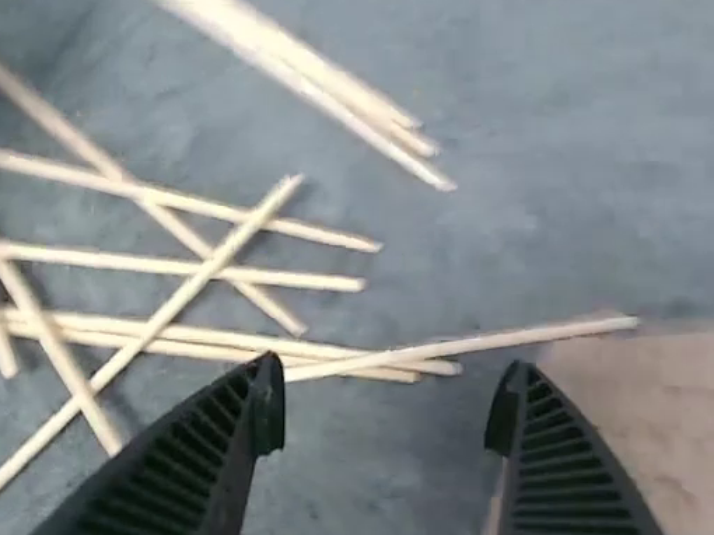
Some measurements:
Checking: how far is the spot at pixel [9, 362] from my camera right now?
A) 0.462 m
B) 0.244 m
B

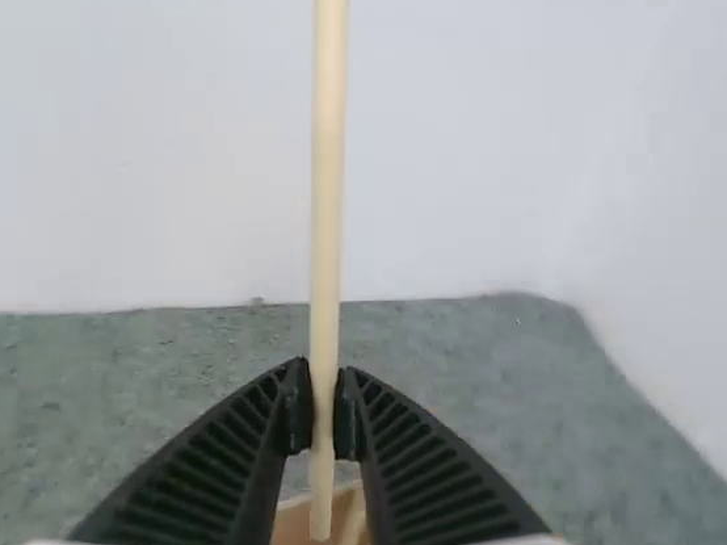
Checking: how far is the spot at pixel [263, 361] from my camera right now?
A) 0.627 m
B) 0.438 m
B

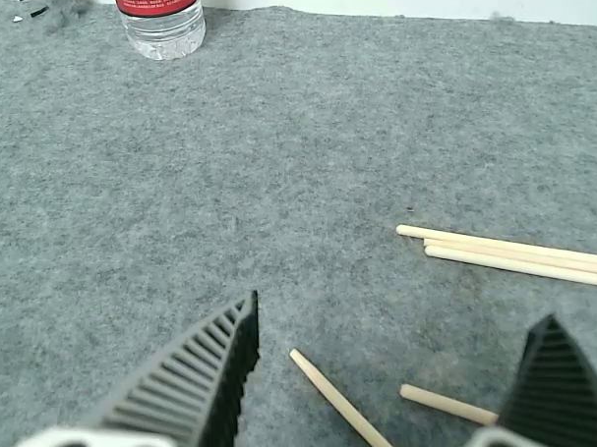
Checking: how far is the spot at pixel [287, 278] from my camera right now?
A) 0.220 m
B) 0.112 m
A

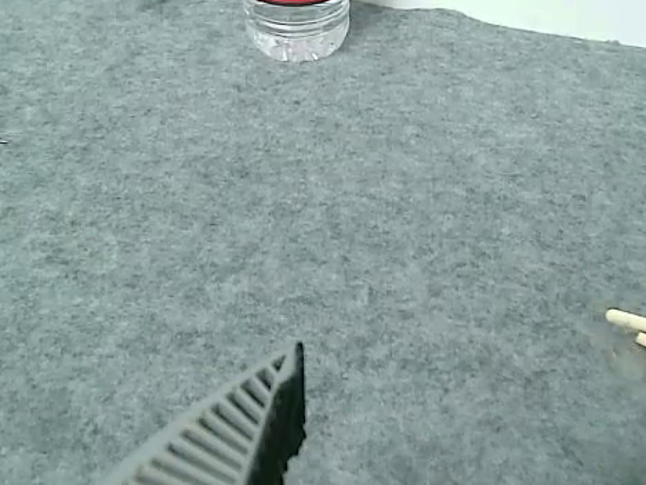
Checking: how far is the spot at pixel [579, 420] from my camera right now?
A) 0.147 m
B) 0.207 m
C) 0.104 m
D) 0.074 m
B

